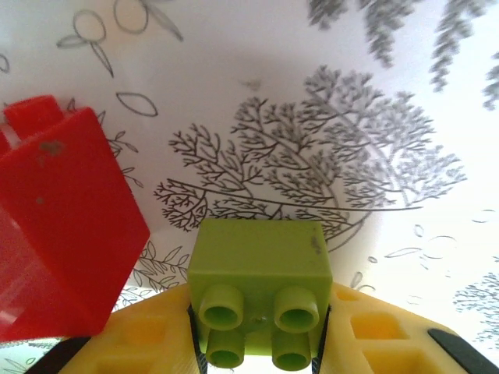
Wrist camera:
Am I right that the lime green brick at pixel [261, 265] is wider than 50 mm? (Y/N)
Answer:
N
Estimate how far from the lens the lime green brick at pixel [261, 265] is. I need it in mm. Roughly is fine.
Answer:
69 mm
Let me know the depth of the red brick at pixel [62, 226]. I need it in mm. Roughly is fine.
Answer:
57 mm
